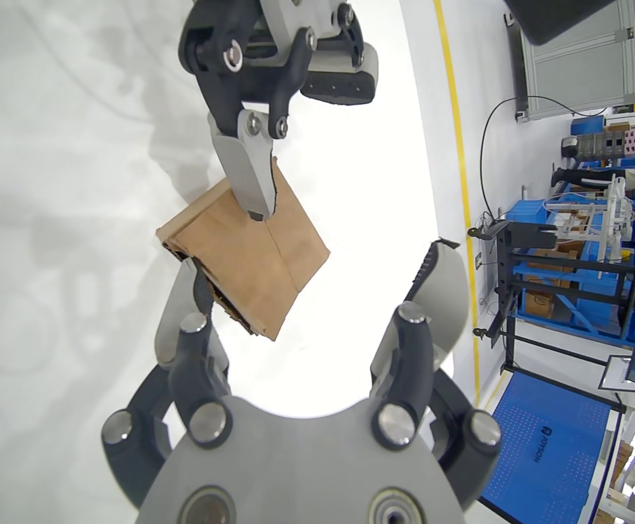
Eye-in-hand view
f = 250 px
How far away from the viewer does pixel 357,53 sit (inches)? roughly 5.5 inches
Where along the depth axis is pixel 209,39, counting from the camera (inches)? roughly 2.9 inches
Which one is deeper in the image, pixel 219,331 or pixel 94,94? pixel 219,331
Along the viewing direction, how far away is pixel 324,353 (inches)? roughly 12.8 inches
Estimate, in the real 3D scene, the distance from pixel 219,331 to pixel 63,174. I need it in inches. roughly 6.7 inches
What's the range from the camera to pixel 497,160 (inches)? roughly 85.2 inches
